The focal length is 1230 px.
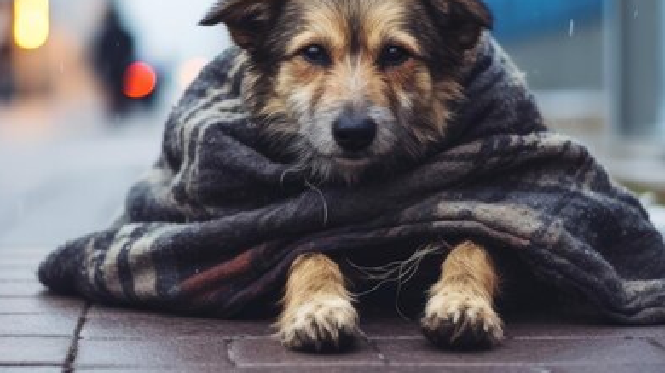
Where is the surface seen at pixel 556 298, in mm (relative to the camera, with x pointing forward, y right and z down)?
(3899, 699, 351)

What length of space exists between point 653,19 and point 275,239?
994 centimetres

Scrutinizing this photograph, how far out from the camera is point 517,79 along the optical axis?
4042 millimetres

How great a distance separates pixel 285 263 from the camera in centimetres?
373

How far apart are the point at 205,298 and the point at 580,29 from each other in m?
18.9

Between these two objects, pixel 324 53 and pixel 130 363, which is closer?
pixel 130 363

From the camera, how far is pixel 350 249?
3756 mm

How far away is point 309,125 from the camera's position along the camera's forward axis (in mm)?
3833

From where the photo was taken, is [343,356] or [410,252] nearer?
[343,356]

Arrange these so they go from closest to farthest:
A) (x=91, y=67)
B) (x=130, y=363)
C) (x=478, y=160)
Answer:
(x=130, y=363), (x=478, y=160), (x=91, y=67)

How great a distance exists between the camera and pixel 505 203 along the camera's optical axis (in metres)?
3.73

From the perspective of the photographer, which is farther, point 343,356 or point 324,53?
point 324,53

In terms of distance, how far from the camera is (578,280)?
3.67 m

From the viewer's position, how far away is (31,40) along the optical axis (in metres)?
47.0

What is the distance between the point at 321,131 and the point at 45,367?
1.13 m

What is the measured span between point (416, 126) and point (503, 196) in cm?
35

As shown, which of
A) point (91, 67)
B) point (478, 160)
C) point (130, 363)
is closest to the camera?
point (130, 363)

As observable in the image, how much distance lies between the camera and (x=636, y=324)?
372 cm

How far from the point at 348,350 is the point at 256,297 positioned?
0.52 metres

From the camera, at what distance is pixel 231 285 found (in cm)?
381

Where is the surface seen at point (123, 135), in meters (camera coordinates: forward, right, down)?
(19.46, -3.32, -0.81)

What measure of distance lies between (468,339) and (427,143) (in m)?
0.79

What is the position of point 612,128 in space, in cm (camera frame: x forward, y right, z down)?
(1353, 304, -63)
